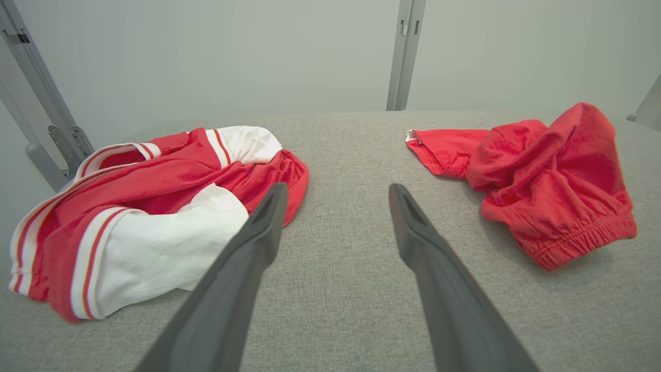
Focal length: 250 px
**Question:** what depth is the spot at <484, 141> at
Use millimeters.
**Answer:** ~270 millimeters

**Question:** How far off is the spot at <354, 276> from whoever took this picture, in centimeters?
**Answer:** ~20.4 centimeters

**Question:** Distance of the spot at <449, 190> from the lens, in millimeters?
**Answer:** ~281 millimeters

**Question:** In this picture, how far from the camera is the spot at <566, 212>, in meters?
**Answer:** ~0.193 meters

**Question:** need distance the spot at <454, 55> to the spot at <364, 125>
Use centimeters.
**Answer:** ~55.1 centimeters

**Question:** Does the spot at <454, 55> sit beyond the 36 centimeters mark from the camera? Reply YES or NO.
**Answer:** YES

